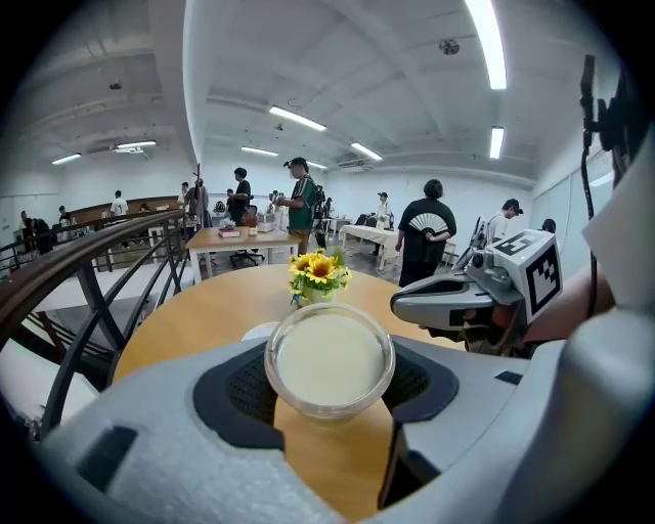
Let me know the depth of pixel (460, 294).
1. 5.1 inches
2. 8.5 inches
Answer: 1
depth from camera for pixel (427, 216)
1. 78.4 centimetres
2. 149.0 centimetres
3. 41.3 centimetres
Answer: 2
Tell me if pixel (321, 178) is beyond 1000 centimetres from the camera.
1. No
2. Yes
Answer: 1
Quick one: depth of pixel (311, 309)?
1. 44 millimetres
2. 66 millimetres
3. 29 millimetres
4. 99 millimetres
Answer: 4
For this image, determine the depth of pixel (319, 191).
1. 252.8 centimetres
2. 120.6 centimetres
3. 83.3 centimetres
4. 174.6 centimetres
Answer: 4
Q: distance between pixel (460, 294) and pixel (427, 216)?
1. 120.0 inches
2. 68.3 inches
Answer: 2
